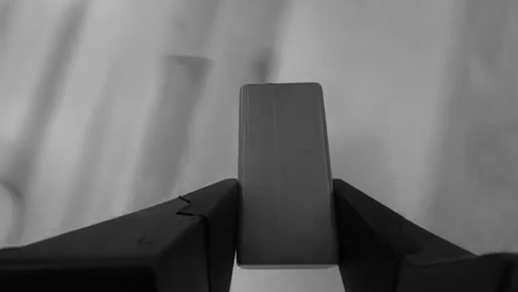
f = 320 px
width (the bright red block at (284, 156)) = 28 mm
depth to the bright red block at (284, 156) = 99 mm
